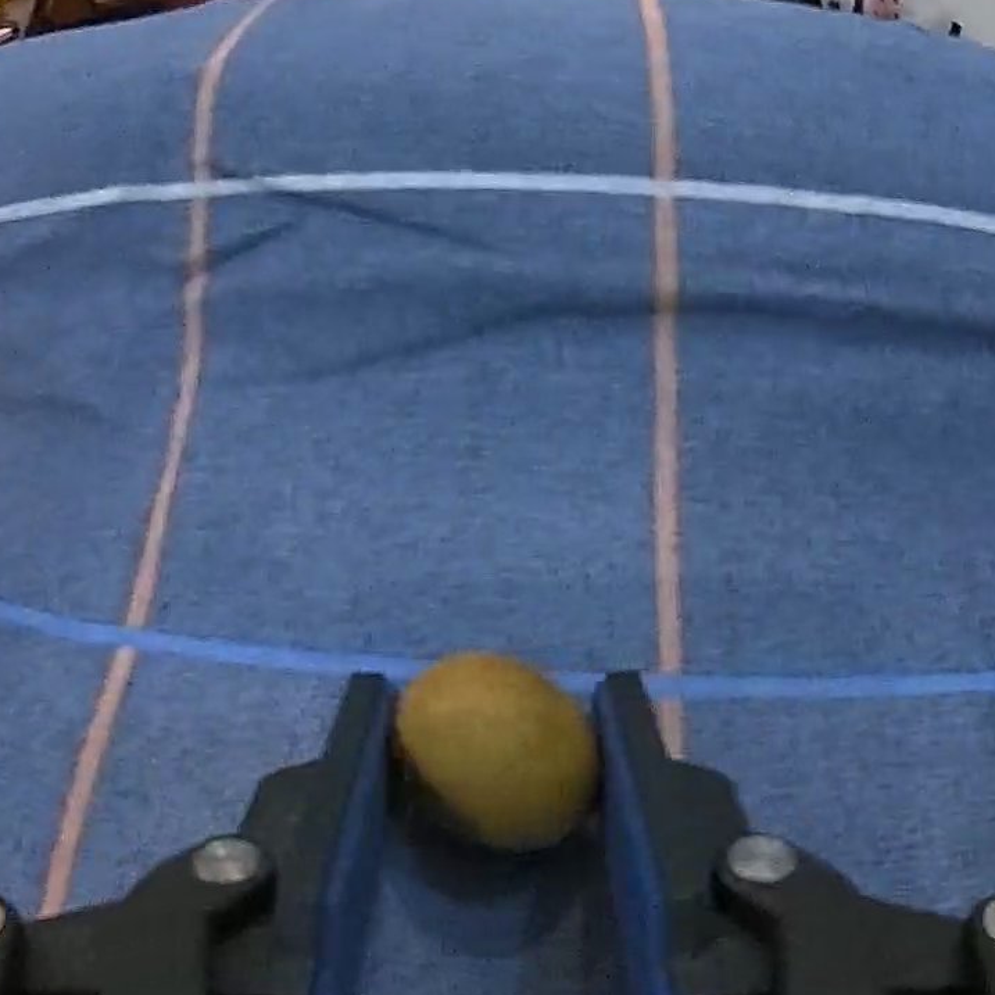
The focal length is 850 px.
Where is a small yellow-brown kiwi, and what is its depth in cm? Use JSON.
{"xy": [500, 768], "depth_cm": 10.2}
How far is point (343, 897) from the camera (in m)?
0.077
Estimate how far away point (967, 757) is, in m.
0.121
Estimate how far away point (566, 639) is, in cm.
13.6
